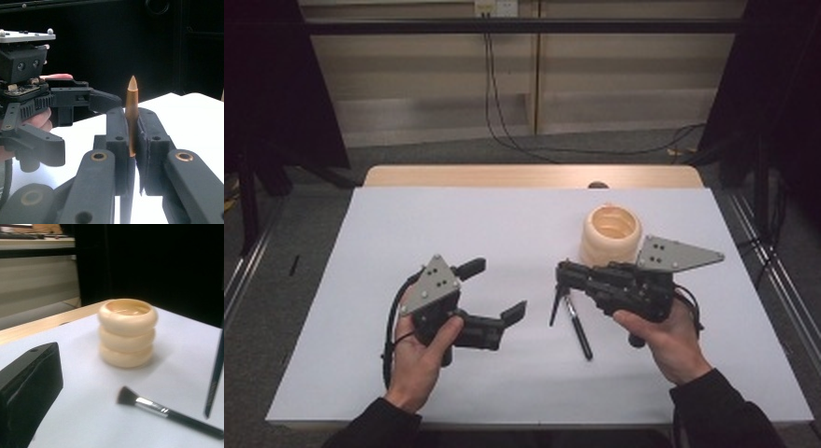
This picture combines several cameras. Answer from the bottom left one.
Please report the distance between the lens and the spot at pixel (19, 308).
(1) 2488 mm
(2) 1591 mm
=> 2
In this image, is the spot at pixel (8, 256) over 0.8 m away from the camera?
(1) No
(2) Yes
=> 2
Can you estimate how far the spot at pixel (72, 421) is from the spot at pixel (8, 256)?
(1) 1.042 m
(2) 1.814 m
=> 1
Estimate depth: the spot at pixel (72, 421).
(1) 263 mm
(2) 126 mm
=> 1
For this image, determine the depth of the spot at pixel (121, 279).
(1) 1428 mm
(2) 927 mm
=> 1
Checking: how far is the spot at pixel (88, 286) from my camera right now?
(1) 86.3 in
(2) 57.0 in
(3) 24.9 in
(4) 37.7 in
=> 2
